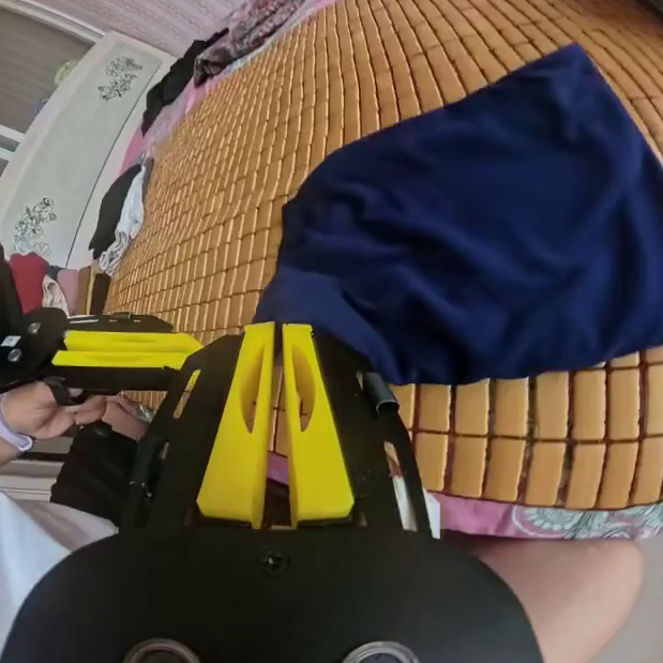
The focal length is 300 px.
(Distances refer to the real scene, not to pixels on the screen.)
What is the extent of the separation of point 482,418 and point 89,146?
5.021 feet

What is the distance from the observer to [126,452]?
0.37 m

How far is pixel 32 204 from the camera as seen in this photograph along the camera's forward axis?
69.4cm

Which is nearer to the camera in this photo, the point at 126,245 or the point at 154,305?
the point at 154,305

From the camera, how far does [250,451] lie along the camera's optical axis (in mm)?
68

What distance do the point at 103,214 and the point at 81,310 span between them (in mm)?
281

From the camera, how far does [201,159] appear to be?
464 mm

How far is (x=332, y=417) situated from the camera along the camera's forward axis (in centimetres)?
7.9

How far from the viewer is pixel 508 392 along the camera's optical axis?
149 millimetres

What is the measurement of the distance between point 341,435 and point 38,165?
1.46 m

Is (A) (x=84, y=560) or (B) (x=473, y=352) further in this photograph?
(B) (x=473, y=352)

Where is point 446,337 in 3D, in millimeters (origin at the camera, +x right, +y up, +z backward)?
(64, -4, -164)

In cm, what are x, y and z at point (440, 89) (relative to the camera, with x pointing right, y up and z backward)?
(10.8, 21.1, -21.1)

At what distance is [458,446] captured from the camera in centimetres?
15.7

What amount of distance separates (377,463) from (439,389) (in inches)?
4.48

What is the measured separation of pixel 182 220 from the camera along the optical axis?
1.434ft

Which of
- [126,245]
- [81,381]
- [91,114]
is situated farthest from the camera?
[91,114]

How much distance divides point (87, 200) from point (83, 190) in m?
0.05

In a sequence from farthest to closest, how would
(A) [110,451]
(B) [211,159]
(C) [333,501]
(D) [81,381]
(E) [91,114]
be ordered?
(E) [91,114] > (B) [211,159] > (A) [110,451] > (D) [81,381] > (C) [333,501]

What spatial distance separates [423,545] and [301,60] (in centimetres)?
56.7

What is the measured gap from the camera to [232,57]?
0.55m

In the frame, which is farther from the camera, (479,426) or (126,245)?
(126,245)

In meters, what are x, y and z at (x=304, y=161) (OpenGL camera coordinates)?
(-0.023, 0.183, -0.295)
